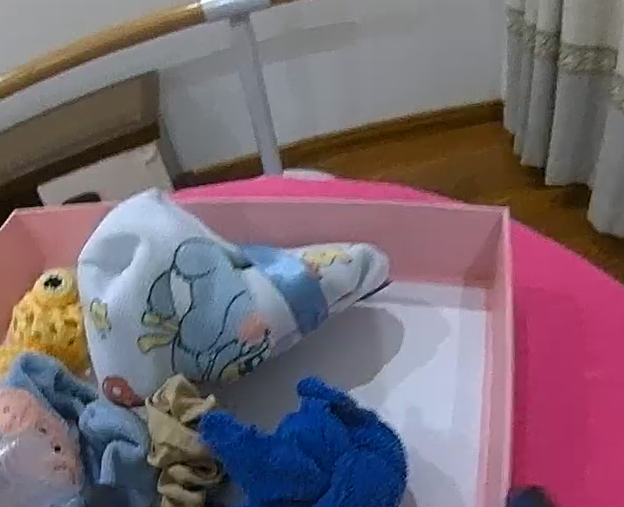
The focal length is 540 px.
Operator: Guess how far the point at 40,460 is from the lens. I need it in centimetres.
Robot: 15.9
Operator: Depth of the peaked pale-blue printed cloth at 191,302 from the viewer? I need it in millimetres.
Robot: 193
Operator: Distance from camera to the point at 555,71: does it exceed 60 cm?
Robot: Yes
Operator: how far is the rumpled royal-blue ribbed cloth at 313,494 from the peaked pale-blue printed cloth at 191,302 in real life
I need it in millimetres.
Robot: 82
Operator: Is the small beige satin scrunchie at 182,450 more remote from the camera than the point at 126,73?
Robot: No
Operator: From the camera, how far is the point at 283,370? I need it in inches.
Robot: 9.2
